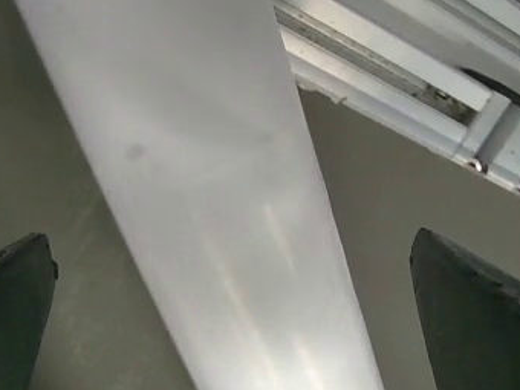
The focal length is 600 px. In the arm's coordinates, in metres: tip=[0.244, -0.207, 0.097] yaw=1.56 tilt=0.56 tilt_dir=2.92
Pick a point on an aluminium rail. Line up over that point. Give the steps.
Aluminium rail: at (448, 83)
Where the gripper would land: (224, 211)
Gap right in the image ≈ 0.101 m
Gap up in the image ≈ 0.019 m
Image right, in the arm's axes = (cos(yaw), sin(yaw)) = (cos(1.56), sin(1.56)) = (0.011, 1.000)
Image up, in the arm's axes = (-sin(yaw), cos(yaw)) = (-1.000, 0.011)
Move = gap right · image right + gap up · image up = 0.101 · (0.011, 1.000) + 0.019 · (-1.000, 0.011) = (-0.018, 0.101) m
New position = tip + move = (0.244, -0.207) + (-0.018, 0.101) = (0.226, -0.106) m
Distance to move = √((-0.018)² + 0.101²) = 0.103 m
Lined up before moving (within 0.02 m)? 0.103 ≥ 0.02, so no
